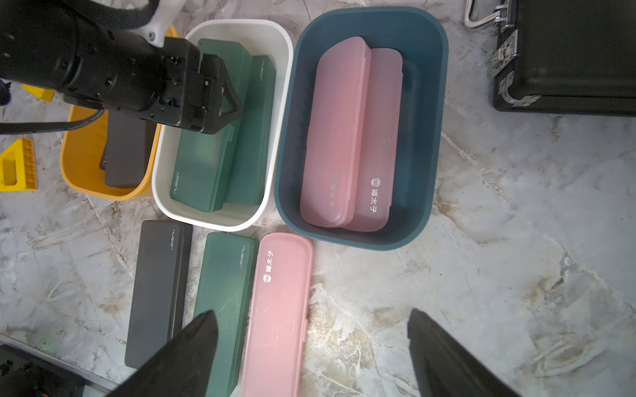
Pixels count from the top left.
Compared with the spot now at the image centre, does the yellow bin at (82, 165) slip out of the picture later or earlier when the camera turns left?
Later
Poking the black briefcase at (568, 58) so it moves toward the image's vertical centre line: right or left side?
Right
